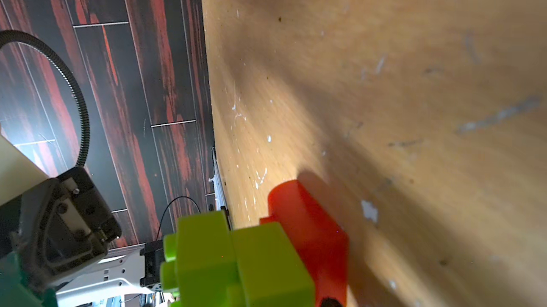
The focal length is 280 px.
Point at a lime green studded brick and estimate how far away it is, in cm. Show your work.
Location: (240, 279)
Opposite edges: (179, 297), (314, 298)
Size in pixels = sqrt((314 - 179)^2 + (298 - 297)^2) = 135 px
Physical size: about 4.1 cm
Depth = focal length * physical size / size in pixels = 280 * 4.1 / 135 = 8.5 cm
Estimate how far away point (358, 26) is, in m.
0.07
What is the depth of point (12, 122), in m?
0.69
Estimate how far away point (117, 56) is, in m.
0.66
